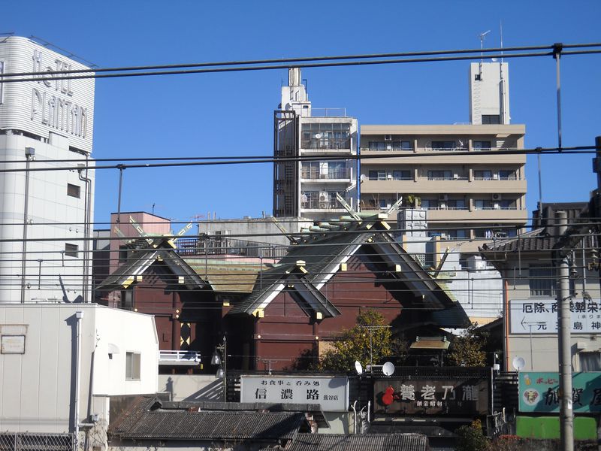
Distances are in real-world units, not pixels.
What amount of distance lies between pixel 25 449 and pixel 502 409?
17.0m

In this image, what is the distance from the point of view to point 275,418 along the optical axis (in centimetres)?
2544

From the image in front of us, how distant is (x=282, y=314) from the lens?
37625 mm

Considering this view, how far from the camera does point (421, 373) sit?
31.6 meters

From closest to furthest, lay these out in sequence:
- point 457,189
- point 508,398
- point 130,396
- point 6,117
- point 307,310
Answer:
1. point 130,396
2. point 508,398
3. point 307,310
4. point 6,117
5. point 457,189

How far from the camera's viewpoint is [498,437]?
2670 cm

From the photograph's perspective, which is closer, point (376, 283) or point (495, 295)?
point (376, 283)

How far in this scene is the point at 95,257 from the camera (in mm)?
57375

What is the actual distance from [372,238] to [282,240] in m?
23.0

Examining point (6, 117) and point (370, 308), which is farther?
point (6, 117)

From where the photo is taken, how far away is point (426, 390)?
31.2 meters

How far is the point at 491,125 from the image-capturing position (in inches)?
2581

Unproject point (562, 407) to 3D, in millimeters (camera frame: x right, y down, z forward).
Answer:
(5441, 3770, 17156)

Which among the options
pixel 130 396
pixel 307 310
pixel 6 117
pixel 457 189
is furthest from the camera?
pixel 457 189

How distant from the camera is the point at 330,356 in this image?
36.0 meters

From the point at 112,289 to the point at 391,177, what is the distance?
1290 inches

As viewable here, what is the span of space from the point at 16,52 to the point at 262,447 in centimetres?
3332

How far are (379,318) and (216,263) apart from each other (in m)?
10.7

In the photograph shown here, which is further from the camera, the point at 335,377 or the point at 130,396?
the point at 335,377

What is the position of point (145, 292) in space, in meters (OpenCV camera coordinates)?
(-7.61, 3.30, 40.50)

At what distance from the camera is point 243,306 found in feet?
126

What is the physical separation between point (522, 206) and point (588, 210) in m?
49.5

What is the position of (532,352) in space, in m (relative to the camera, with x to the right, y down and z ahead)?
(9.40, 5.14, 33.50)
